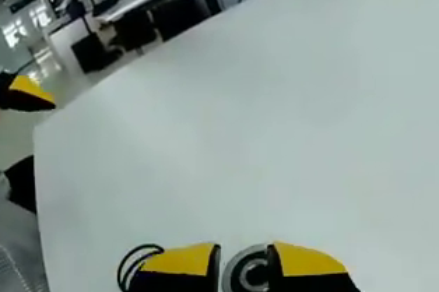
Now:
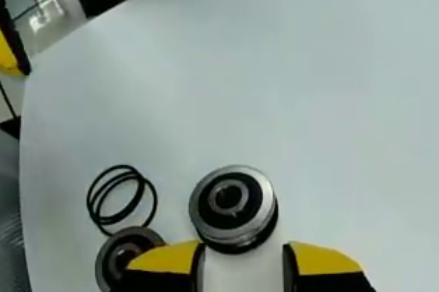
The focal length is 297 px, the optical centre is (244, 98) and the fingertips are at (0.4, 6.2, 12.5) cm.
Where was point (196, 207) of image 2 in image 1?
[228, 283]
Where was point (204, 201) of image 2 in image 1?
[236, 279]
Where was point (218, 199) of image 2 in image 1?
[248, 277]
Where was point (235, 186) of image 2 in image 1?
[262, 265]
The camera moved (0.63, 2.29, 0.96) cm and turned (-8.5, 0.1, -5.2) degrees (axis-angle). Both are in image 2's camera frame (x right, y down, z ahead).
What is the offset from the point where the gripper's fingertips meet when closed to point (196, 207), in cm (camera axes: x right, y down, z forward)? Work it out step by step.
Same point in image 1: (228, 283)
Lens distortion: too large to triangulate
Estimated depth ≈ 13.5 cm
Right of the camera ≈ -2.3 cm
Down from the camera ≈ 5.3 cm
From the fingertips = (right, down, depth) - fingertips = (-2.3, 5.3, 13.5) - (0.4, 6.2, 12.5) = (-2.7, -0.9, 1.0) cm
If I closed now, would that point be between the fingertips? maybe
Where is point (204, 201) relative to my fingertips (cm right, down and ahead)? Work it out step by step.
Same point in image 1: (236, 279)
Lens distortion: too large to triangulate
Estimated depth ≈ 13.5 cm
Right of the camera ≈ -1.9 cm
Down from the camera ≈ 5.0 cm
From the fingertips = (right, down, depth) - fingertips = (-1.9, 5.0, 13.5) - (0.4, 6.2, 12.5) = (-2.3, -1.2, 1.0) cm
If I closed now, would that point be between the fingertips? maybe
